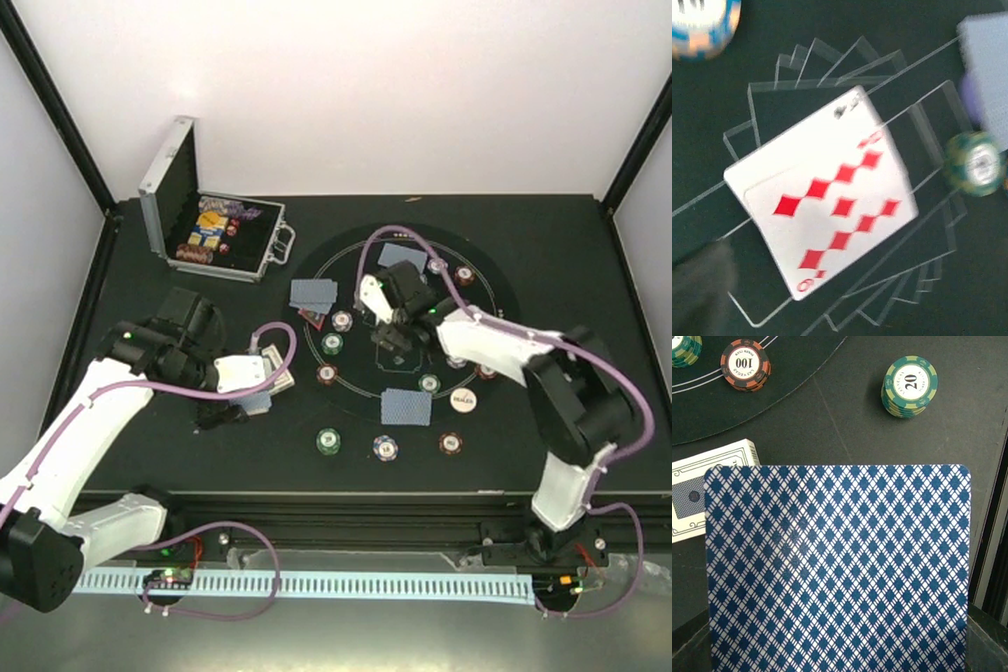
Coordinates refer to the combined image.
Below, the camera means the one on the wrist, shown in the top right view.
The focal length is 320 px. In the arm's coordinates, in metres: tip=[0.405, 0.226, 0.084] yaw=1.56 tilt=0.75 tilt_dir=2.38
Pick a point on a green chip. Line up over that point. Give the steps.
Green chip: pixel (974, 162)
Where the gripper would land: (789, 223)
Gap right in the image: about 0.113 m
Gap up in the image: about 0.028 m
Image right, in the arm's axes = (cos(yaw), sin(yaw)) = (cos(1.56), sin(1.56)) = (0.011, 1.000)
Image up, in the arm's axes = (-sin(yaw), cos(yaw)) = (-1.000, 0.011)
Move = gap right * image right + gap up * image up = 0.113 * (0.011, 1.000) + 0.028 * (-1.000, 0.011) = (-0.027, 0.113) m
Goal = tip + move = (0.405, 0.226) + (-0.027, 0.113) = (0.378, 0.339) m
Length of the move = sqrt((-0.027)^2 + 0.113^2) = 0.116 m
Lined up to begin with (within 0.02 m)? 0.116 >= 0.02, so no
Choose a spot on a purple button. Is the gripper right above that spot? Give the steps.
Purple button: pixel (970, 100)
Where the gripper would land: (789, 223)
Gap right in the image: about 0.126 m
Gap up in the image: about 0.071 m
Image right, in the arm's axes = (cos(yaw), sin(yaw)) = (cos(1.56), sin(1.56)) = (0.011, 1.000)
Image up, in the arm's axes = (-sin(yaw), cos(yaw)) = (-1.000, 0.011)
Move = gap right * image right + gap up * image up = 0.126 * (0.011, 1.000) + 0.071 * (-1.000, 0.011) = (-0.070, 0.127) m
Goal = tip + move = (0.405, 0.226) + (-0.070, 0.127) = (0.335, 0.353) m
Length of the move = sqrt((-0.070)^2 + 0.127^2) = 0.145 m
Lined up (within 0.02 m)? 0.145 >= 0.02, so no
